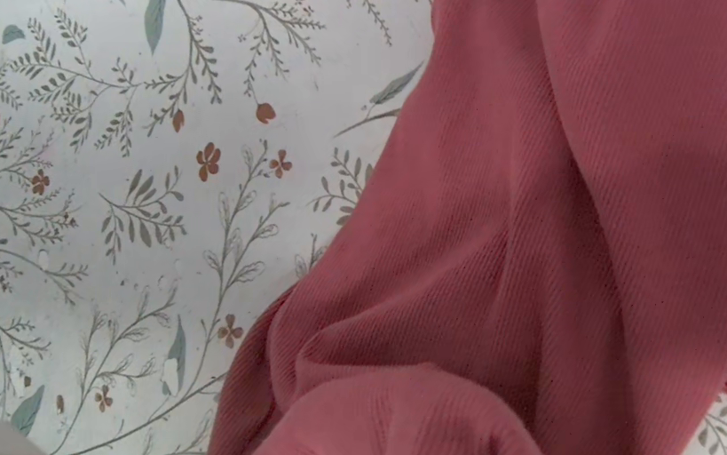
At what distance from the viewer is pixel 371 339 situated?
0.220 metres

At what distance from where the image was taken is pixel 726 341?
151mm

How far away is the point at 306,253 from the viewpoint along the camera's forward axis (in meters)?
0.281

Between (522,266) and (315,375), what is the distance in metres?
0.085

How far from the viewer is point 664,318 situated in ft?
0.527

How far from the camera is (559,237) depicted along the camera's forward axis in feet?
0.612

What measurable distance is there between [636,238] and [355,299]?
113mm

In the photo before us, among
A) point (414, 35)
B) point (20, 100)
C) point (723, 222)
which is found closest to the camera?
point (723, 222)

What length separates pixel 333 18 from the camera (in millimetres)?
288

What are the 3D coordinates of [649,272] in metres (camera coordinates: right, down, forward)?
(0.085, 0.013, 0.163)

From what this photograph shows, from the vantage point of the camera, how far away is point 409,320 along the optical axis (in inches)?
8.40

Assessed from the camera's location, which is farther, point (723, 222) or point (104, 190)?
point (104, 190)

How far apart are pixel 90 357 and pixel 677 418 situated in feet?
0.984

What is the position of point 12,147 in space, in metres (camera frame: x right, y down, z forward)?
(-0.198, -0.044, 0.420)

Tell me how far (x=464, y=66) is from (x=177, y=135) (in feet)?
0.565

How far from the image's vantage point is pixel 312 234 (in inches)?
11.05

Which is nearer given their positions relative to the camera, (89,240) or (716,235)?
(716,235)

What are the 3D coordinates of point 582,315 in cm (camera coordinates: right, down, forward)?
(7.2, 2.7, 18.4)

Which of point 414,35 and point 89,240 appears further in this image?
point 89,240

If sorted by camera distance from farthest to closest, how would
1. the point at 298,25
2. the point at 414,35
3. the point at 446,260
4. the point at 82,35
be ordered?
the point at 82,35 > the point at 298,25 > the point at 414,35 > the point at 446,260

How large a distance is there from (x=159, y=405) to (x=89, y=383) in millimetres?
52

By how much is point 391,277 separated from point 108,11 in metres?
0.250

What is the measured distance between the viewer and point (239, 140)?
31.3 centimetres
